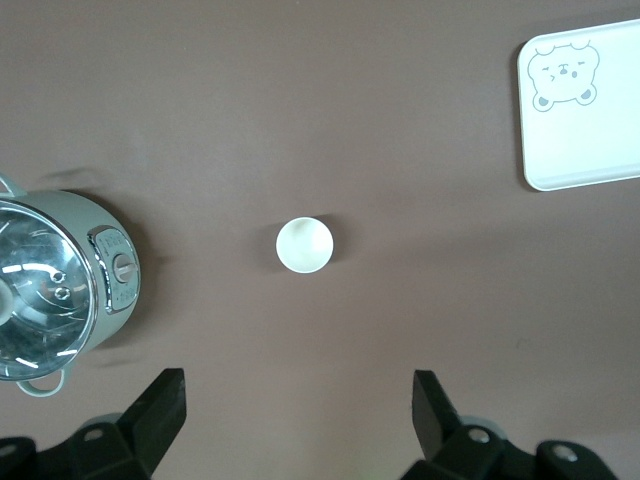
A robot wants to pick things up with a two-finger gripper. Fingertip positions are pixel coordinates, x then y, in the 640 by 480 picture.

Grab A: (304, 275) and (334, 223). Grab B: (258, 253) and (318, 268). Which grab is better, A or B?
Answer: A

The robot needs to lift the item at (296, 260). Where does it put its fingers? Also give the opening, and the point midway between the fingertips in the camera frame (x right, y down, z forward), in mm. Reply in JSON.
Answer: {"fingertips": [[277, 230], [335, 249]], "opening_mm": 90, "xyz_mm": [-25, -7, 580]}

